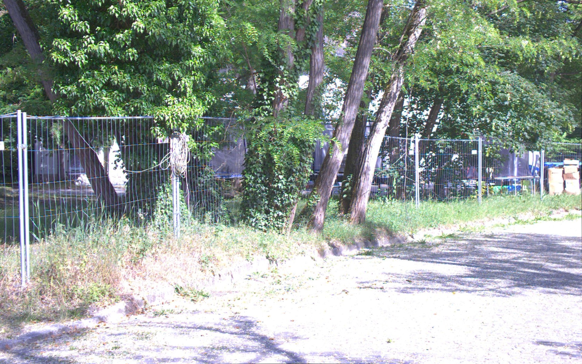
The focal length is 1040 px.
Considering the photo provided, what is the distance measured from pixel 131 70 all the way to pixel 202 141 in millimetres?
2829

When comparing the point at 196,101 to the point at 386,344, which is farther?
the point at 196,101

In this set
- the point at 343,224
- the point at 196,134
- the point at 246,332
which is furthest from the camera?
the point at 343,224

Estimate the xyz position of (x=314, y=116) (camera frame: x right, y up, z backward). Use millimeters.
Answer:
(378, 913, -15496)

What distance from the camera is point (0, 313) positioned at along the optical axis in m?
10.2

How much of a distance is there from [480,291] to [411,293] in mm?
831

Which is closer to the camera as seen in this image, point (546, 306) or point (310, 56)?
point (546, 306)

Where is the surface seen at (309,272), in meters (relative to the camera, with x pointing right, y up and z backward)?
(0.28, -1.32, -14.66)

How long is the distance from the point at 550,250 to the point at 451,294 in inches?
244

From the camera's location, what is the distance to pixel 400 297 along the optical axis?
11.6m

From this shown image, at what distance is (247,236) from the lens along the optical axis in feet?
49.8

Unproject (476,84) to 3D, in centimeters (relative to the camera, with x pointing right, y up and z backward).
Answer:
(486, 241, -2687)

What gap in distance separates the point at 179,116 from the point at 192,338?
496 cm

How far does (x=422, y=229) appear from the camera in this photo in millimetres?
20876

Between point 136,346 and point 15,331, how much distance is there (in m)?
1.52

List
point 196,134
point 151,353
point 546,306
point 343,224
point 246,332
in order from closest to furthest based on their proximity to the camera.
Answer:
point 151,353
point 246,332
point 546,306
point 196,134
point 343,224

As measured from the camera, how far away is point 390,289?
1224cm

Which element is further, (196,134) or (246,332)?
(196,134)

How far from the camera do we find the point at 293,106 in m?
15.4

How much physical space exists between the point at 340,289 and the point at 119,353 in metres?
4.50

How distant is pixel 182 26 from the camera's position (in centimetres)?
1336

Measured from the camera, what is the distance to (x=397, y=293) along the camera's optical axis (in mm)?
12024

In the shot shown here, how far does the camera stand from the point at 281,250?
14.9 metres
